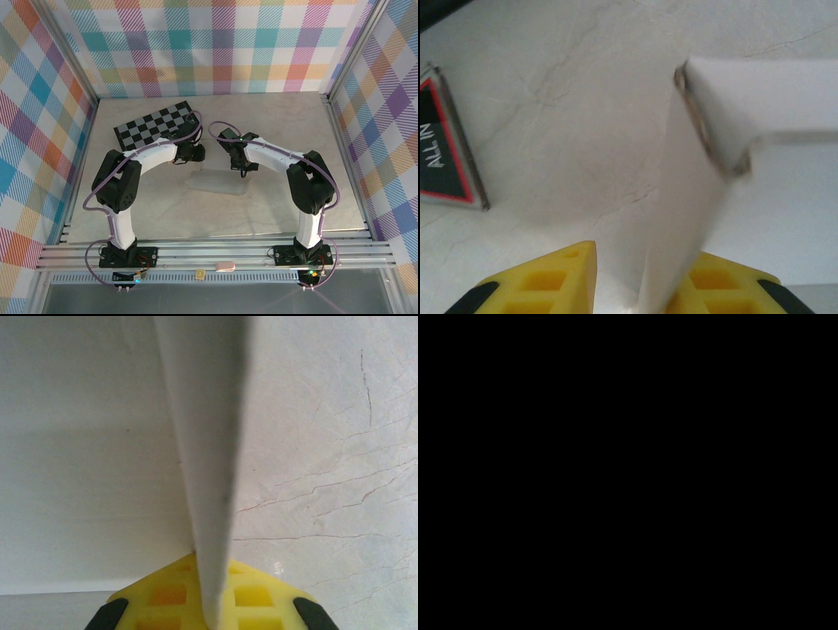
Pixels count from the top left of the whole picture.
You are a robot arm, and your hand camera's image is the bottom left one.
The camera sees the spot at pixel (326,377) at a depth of 15 centimeters.
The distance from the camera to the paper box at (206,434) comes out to 14 centimeters.
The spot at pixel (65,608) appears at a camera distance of 14 centimeters.
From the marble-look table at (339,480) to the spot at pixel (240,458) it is 6 centimeters.
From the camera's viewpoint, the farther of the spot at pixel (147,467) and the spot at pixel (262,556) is the spot at pixel (262,556).
